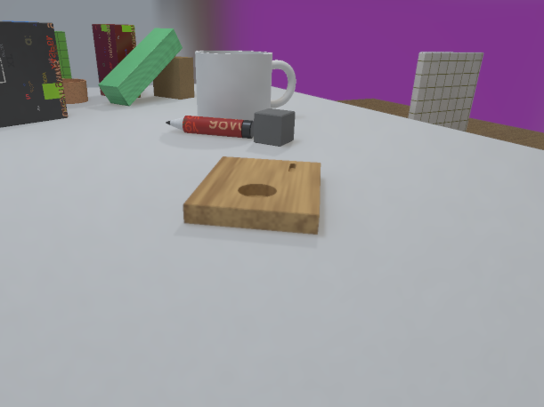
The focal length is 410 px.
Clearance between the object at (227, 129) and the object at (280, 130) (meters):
0.007m
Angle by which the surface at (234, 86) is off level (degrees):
90°
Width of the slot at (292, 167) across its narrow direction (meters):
0.005m
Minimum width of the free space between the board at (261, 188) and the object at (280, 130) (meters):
0.084m
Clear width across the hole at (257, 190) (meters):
0.024m
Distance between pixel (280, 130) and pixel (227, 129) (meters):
0.061m
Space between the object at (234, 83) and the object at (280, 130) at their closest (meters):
0.043m
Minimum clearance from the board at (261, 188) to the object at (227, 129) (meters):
0.103m
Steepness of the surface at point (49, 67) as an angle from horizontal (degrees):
90°
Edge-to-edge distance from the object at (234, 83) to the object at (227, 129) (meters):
0.024m
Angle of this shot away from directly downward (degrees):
68°
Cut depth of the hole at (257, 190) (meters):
0.008m
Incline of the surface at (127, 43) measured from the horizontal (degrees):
90°
